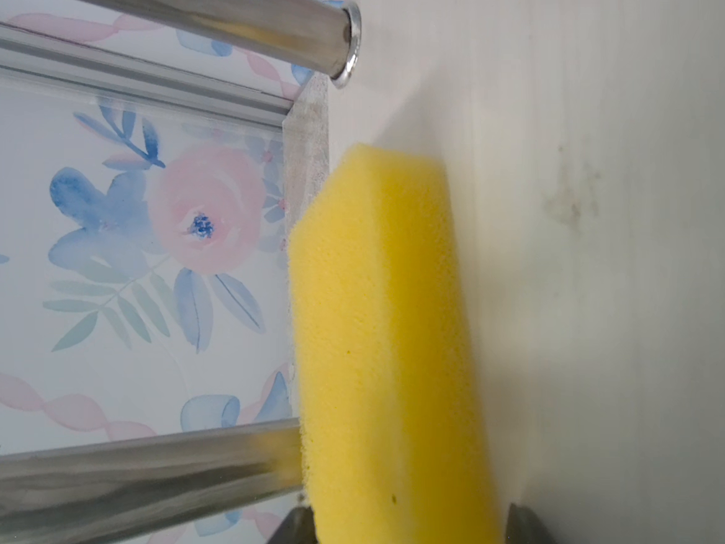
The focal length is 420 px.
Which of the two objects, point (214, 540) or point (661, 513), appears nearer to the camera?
point (661, 513)

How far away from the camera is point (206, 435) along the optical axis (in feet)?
0.493

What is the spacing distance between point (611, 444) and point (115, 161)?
534mm

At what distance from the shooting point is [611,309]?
0.243ft

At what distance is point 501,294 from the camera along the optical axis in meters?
0.100

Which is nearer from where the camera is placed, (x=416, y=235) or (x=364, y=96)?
(x=416, y=235)

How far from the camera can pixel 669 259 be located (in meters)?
0.065

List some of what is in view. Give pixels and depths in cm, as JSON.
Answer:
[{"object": "yellow sponge", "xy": [394, 372], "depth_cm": 10.1}]

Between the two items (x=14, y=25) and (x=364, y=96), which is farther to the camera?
(x=14, y=25)

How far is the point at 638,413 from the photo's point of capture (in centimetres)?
6.9

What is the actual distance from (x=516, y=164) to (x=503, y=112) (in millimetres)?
14

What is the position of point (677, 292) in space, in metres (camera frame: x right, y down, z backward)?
(0.053, 0.003, -0.064)

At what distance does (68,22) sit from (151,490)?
1.492 ft

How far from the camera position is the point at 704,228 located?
6.1cm

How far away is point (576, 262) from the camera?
8.2cm

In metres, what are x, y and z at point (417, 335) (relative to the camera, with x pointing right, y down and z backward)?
(0.014, 0.015, -0.105)

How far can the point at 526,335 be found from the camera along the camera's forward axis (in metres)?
0.093

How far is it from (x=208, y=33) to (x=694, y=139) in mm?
162
